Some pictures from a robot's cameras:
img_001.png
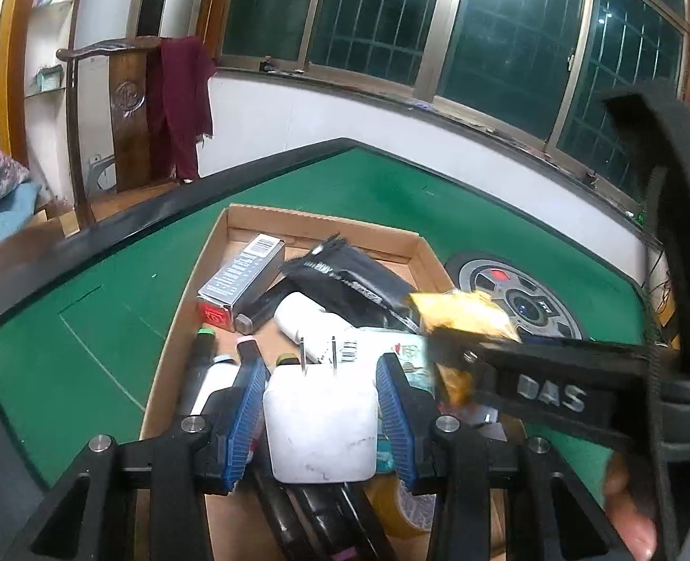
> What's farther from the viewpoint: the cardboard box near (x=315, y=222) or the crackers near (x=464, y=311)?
the cardboard box
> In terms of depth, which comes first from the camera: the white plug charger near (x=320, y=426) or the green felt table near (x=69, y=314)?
the white plug charger
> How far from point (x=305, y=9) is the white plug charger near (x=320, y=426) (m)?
roughly 1.763 meters
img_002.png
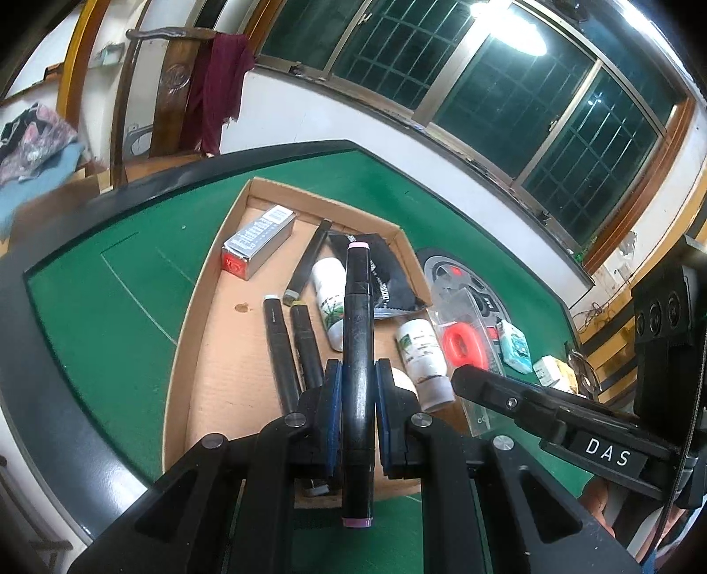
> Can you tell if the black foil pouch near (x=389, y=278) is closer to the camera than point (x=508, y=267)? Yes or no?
yes
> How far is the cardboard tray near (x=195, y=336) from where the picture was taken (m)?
roughly 0.144 meters
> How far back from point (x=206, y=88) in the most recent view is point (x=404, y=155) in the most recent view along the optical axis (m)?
roughly 0.604 meters
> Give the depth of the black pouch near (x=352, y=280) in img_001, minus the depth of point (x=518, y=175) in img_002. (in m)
-0.911 meters
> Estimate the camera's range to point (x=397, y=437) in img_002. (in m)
roughly 0.071 meters
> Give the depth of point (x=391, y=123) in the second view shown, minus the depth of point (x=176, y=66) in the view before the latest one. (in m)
0.451 meters
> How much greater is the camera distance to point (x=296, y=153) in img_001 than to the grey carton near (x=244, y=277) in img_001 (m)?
roughly 0.336 meters
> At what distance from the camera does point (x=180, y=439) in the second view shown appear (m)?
roughly 0.105 meters
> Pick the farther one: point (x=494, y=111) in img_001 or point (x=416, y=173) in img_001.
point (x=494, y=111) in img_001
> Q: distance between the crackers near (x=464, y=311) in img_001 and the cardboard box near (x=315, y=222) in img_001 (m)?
roughly 0.175 meters
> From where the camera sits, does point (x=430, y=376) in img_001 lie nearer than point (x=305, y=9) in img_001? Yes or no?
yes
